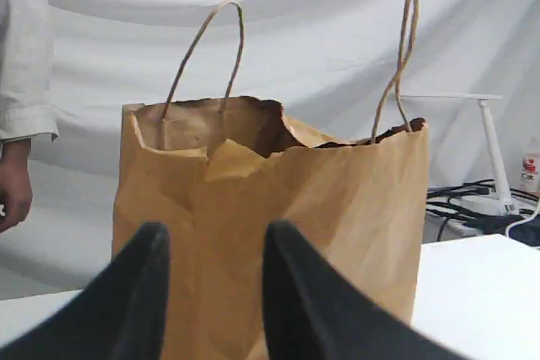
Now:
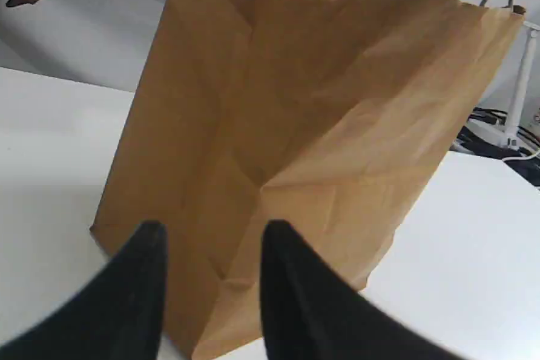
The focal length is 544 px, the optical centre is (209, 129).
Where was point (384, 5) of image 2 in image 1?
[287, 170]
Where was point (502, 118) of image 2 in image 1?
[492, 186]
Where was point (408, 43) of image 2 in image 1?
[322, 193]
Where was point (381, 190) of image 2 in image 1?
hidden
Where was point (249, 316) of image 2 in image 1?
out of view
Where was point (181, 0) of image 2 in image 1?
[125, 206]
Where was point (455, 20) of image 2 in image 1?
[354, 162]
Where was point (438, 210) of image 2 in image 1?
[452, 309]
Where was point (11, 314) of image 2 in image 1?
out of view
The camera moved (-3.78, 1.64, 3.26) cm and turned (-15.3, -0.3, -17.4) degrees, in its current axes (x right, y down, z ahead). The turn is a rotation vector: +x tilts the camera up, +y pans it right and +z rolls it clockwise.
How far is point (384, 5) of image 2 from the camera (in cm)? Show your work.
Match in image 1: (287, 170)
Lens distortion: small
Corrected for the turn = (287, 170) rotated by (15.3, 0.3, 17.4) degrees = (297, 48)
Parallax in x = 297 - 384 = -87 px
Pixels from centre = 297 - 209 = 88 px
Depth = (focal length × move right - pixels from centre × move ahead) / parallax = (544 × (-3.78) - 88 × 3.26) / (-87) = (-2056.32 - 286.88) / (-87) = -2343.2 / (-87) = 26.9 cm
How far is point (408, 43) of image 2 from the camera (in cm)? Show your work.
Match in image 1: (322, 193)
Lens distortion: small
Corrected for the turn = (322, 193) rotated by (15.3, 0.3, 17.4) degrees = (322, 81)
Parallax in x = 322 - 408 = -86 px
Pixels from centre = 322 - 209 = 113 px
Depth = (focal length × move right - pixels from centre × move ahead) / parallax = (544 × (-3.78) - 113 × 3.26) / (-86) = (-2056.32 - 368.38) / (-86) = -2424.7 / (-86) = 28.2 cm
